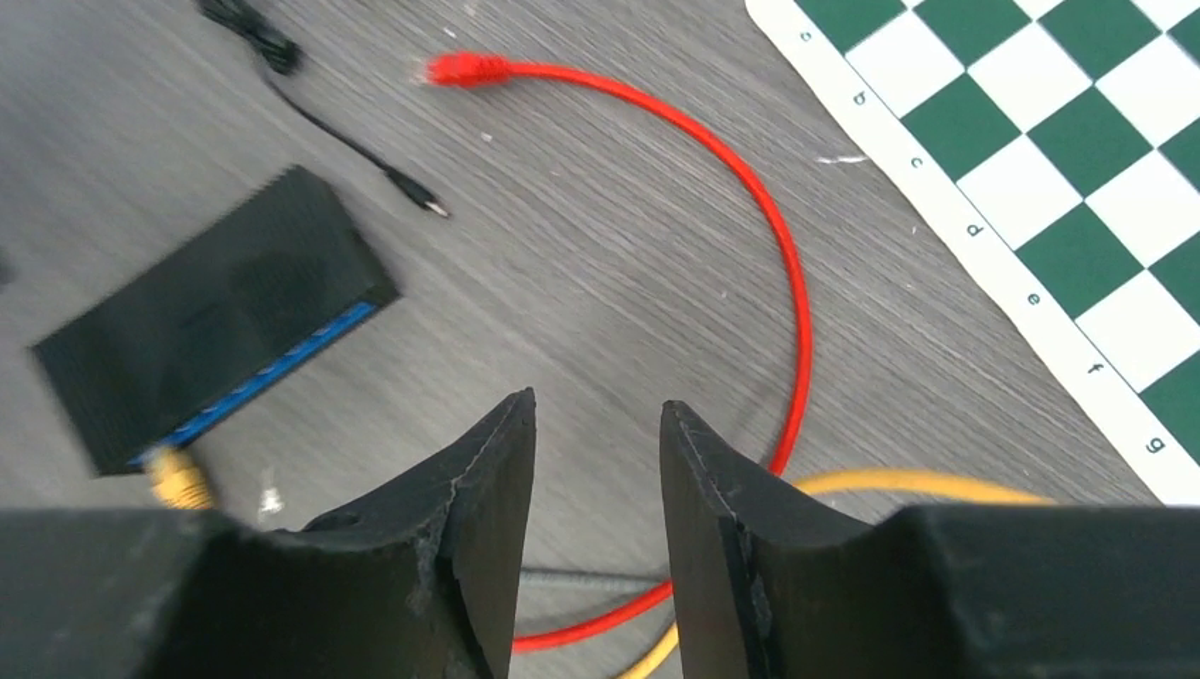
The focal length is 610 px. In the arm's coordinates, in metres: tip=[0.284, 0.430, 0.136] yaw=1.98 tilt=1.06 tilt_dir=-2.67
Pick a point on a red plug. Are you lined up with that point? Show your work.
Red plug: pixel (460, 70)
Where the gripper would land if lowered straight down: (622, 428)
Offset right in the picture ≈ -0.071 m
Offset up in the picture ≈ 0.156 m
Picture right, in the arm's axes = (cos(yaw), sin(yaw)) = (cos(1.98), sin(1.98)) = (-0.398, 0.917)
Picture up, in the arm's axes = (-sin(yaw), cos(yaw)) = (-0.917, -0.398)
Move = offset right × picture right + offset up × picture up = -0.071 × (-0.398, 0.917) + 0.156 × (-0.917, -0.398) = (-0.115, -0.127) m
New position = tip + move = (0.284, 0.430) + (-0.115, -0.127) = (0.169, 0.303) m
Distance to move = √((-0.115)² + (-0.127)²) = 0.171 m
Lined up (within 0.02 m)? 0.171 ≥ 0.02, so no
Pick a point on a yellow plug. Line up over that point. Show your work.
Yellow plug: pixel (181, 487)
Where the gripper would land if lowered straight down: (622, 428)
Offset right in the picture ≈ -0.184 m
Offset up in the picture ≈ -0.026 m
Picture right, in the arm's axes = (cos(yaw), sin(yaw)) = (cos(1.98), sin(1.98)) = (-0.398, 0.917)
Picture up, in the arm's axes = (-sin(yaw), cos(yaw)) = (-0.917, -0.398)
Move = offset right × picture right + offset up × picture up = -0.184 × (-0.398, 0.917) + (-0.026) × (-0.917, -0.398) = (0.097, -0.158) m
New position = tip + move = (0.284, 0.430) + (0.097, -0.158) = (0.381, 0.272) m
Distance to move = √(0.097² + (-0.158)²) = 0.185 m
Lined up before the move (within 0.02 m)? 0.185 ≥ 0.02, so no
